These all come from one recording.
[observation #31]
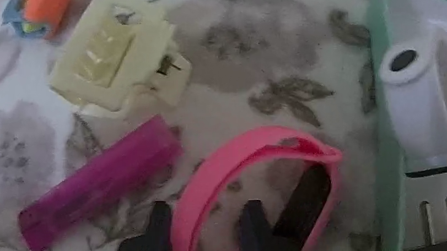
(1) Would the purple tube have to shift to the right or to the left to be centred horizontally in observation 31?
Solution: Right
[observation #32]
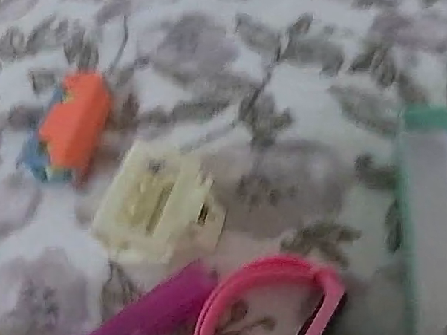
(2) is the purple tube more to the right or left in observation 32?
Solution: Left
